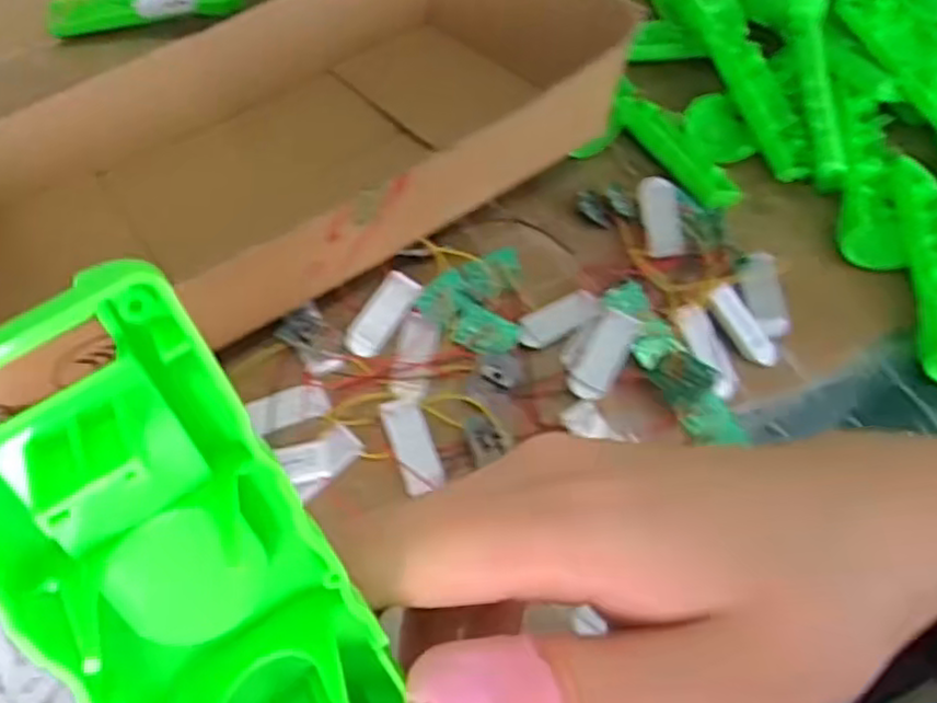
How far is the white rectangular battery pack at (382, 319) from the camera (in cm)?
47.1
